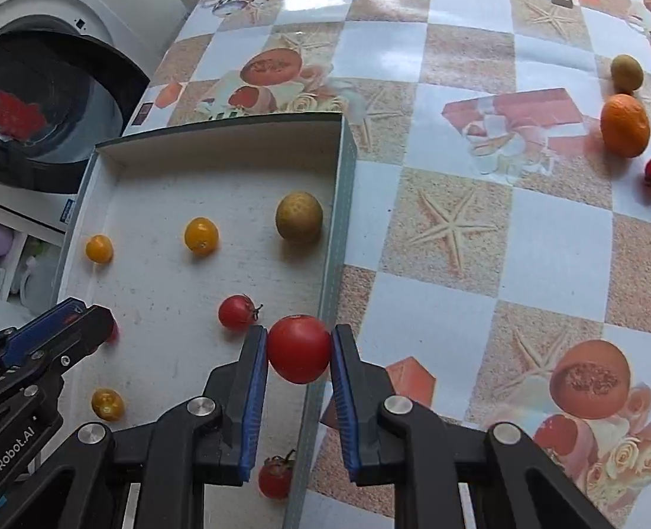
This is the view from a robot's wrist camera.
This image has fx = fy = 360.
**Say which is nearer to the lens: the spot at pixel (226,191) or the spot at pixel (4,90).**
the spot at pixel (226,191)

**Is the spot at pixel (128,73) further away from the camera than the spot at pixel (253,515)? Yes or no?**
yes

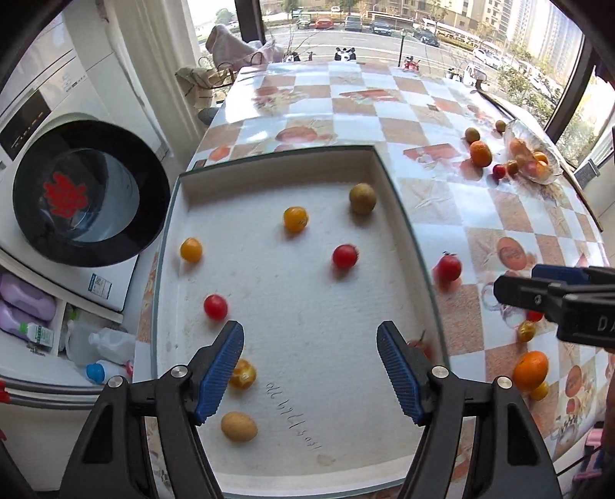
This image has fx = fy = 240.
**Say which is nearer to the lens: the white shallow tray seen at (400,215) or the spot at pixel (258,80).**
the white shallow tray seen at (400,215)

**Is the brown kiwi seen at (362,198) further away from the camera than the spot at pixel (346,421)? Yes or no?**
yes

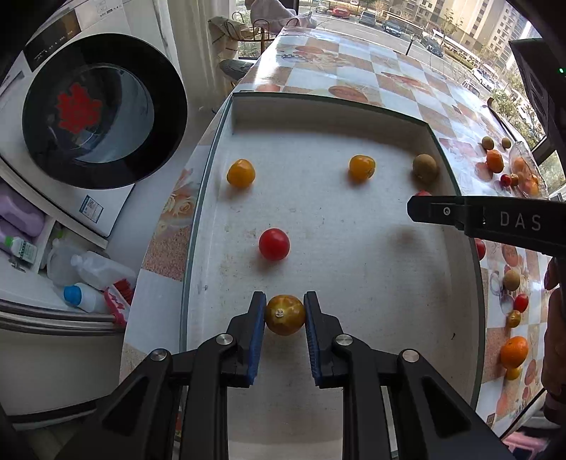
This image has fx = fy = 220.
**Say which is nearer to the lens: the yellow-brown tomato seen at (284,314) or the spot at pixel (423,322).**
the yellow-brown tomato seen at (284,314)

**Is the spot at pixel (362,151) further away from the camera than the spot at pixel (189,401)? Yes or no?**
yes

